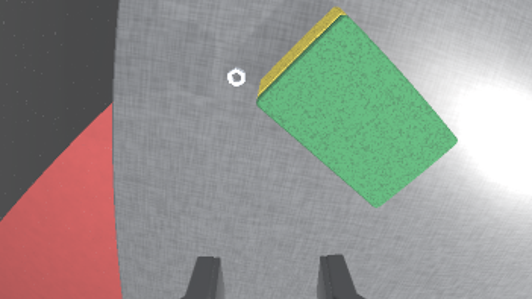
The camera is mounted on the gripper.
left shift needed to align gripper with the nut?
Answer:
Yep.
left shift needed to align gripper with the sponge?
Answer:
Nope.
left shift needed to align gripper with point (446, 178)?
Answer:
Nope.
left shift needed to align gripper with point (394, 286)?
Answer:
Nope.
How much should the hand move up or down, in its own frame, to line up with the sponge?
Answer:
Up 3.5 centimeters.
Tool tip moves 20 centimeters along its heading. Still short of the sponge afterwards?
Answer:
Nope.
